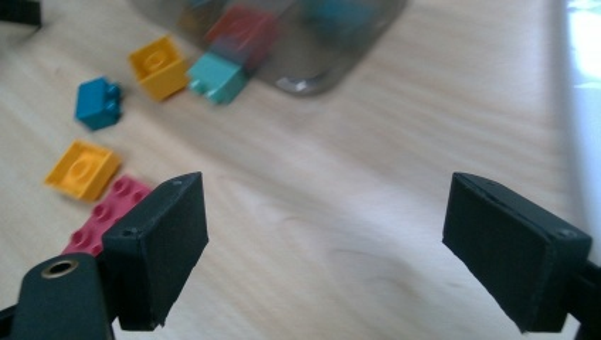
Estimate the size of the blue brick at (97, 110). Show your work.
True size ≈ 3.5 cm
Endpoints: (97, 78), (97, 129)
Apparent size = 129 − 78 = 51 px
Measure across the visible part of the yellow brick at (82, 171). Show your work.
True size ≈ 3.2 cm
Endpoints: (68, 194), (98, 146)
Apparent size = √((98 − 68)² + (194 − 146)²) = 57 px
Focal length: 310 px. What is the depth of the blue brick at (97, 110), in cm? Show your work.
Depth = focal length × true size ÷ apparent size = 310 × 3.5 ÷ 51 = 21.3 cm
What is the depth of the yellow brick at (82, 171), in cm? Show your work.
Depth = focal length × true size ÷ apparent size = 310 × 3.2 ÷ 57 = 17.4 cm
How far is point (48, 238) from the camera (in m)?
0.177
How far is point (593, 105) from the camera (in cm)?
14.9
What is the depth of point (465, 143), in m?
0.161
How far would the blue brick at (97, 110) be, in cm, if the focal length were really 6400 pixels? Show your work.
Depth = focal length × true size ÷ apparent size = 6400 × 3.5 ÷ 51 = 439.2 cm
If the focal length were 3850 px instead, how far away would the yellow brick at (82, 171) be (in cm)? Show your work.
Depth = focal length × true size ÷ apparent size = 3850 × 3.2 ÷ 57 = 216.1 cm
